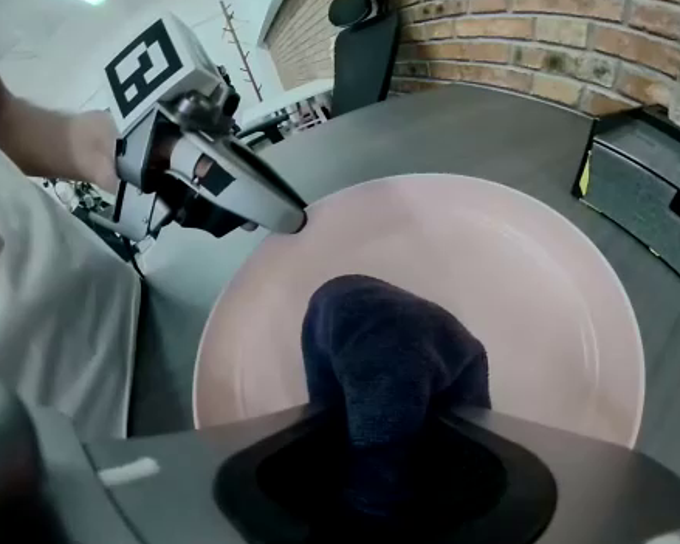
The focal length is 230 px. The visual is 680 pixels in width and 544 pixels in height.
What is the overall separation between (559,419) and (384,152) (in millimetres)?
339

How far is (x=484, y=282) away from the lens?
0.443 ft

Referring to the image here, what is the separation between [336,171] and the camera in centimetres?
31.2

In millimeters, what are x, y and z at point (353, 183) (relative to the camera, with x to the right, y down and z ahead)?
(15, -107, 276)

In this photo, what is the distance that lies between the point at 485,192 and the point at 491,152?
0.467 feet

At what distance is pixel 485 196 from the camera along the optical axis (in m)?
0.150

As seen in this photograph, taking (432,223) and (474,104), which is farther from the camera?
(474,104)

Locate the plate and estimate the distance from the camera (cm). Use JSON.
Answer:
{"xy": [544, 285], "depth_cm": 10.8}

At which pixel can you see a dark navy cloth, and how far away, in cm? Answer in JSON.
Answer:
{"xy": [392, 363], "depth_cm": 8.5}

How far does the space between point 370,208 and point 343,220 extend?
0.026 meters

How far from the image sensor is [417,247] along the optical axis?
17.3cm

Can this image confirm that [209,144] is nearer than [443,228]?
Yes

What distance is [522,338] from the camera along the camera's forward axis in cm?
10.3

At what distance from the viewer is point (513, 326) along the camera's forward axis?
11.0 centimetres

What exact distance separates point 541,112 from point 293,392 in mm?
549

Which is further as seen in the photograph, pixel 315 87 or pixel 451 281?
pixel 315 87

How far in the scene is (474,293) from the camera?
0.440ft

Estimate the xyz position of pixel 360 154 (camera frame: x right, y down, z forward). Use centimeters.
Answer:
(2.5, -17.4, 32.6)

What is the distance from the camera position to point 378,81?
1.833 ft
